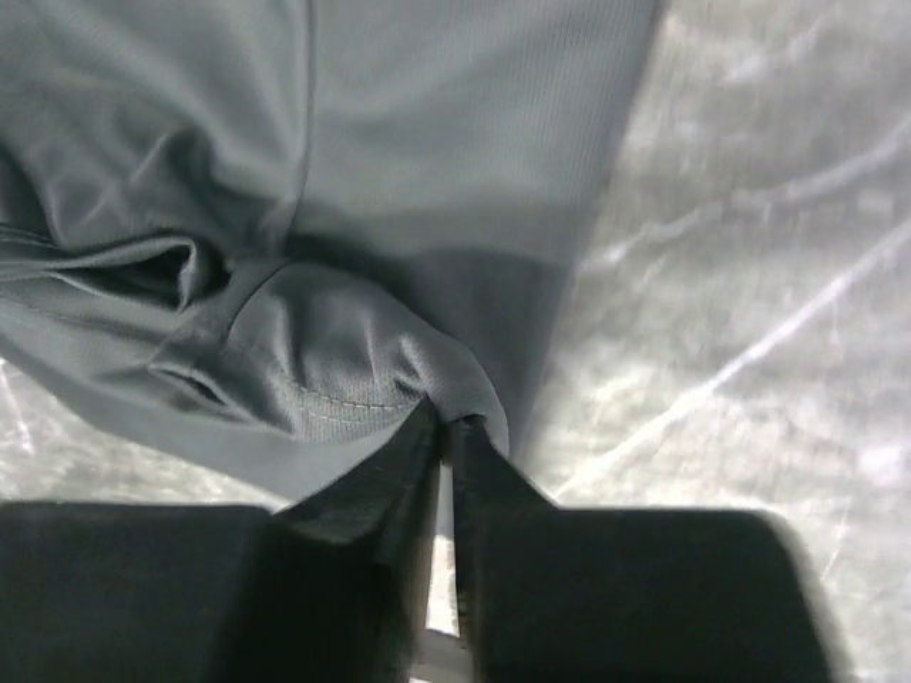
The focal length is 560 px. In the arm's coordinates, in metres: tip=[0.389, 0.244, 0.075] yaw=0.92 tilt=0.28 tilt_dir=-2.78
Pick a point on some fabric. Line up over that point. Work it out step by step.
Fabric: at (343, 343)
Going straight down, the gripper lands at: (486, 301)
Gap right in the image ≈ -0.030 m
Gap up in the image ≈ 0.013 m (as if seen from straight overhead; perspective puts the point's pixel below the landing spot)
Image right, in the arm's axes = (cos(yaw), sin(yaw)) = (cos(0.92), sin(0.92)) = (0.606, 0.796)
Image up, in the arm's axes = (-sin(yaw), cos(yaw)) = (-0.796, 0.606)
Move = gap right × image right + gap up × image up = -0.030 × (0.606, 0.796) + 0.013 × (-0.796, 0.606) = (-0.029, -0.016) m
New position = tip + move = (0.389, 0.244) + (-0.029, -0.016) = (0.360, 0.228) m
Length of the move = √((-0.029)² + (-0.016)²) = 0.033 m
Already lined up (within 0.02 m)? 0.033 ≥ 0.02, so no
